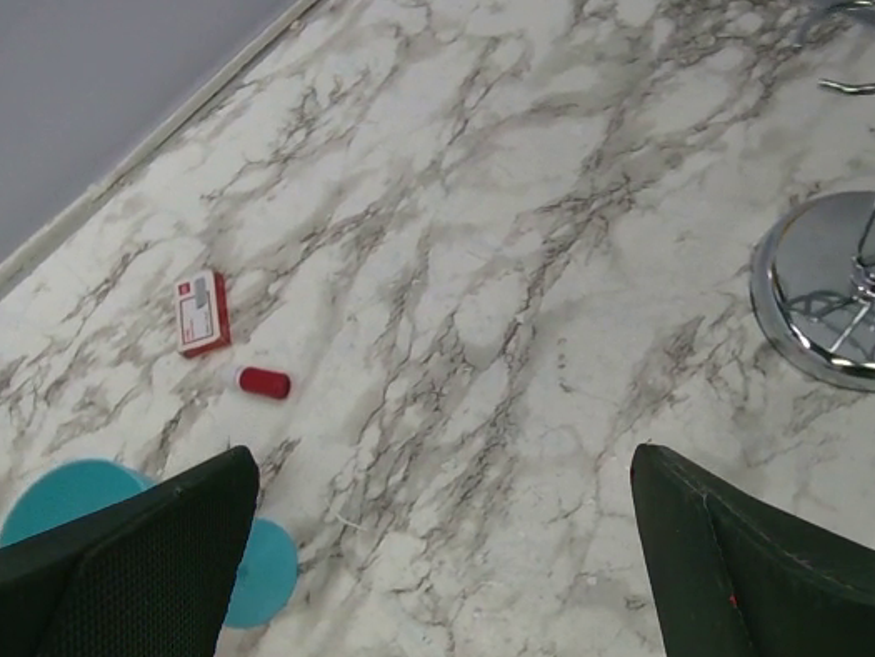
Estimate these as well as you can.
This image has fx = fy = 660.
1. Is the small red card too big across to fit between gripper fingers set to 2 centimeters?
yep
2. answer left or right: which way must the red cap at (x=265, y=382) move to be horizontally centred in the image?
right
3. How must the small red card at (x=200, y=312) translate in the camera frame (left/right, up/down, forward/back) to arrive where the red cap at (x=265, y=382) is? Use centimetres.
right: 6.4 centimeters / down: 5.6 centimeters / back: 3.5 centimeters
